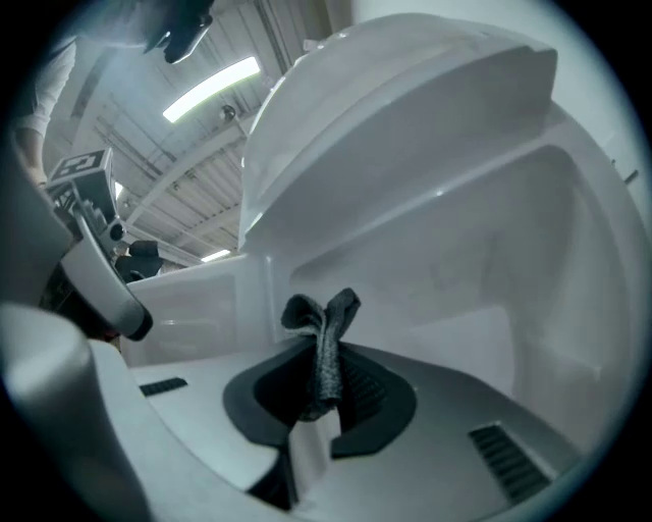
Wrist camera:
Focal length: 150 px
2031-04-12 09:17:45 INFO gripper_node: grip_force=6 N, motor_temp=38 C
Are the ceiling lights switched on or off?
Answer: Switched on
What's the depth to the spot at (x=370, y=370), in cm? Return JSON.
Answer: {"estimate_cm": 6.3}
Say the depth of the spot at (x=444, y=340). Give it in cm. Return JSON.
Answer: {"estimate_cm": 16.9}
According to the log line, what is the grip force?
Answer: 6 N
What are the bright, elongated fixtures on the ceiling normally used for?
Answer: They are normally used to illuminate the room.
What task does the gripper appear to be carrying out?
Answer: It appears to be handling a piece of dark grey fabric in or over a white basin.
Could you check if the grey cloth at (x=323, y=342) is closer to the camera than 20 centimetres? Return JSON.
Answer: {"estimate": true}
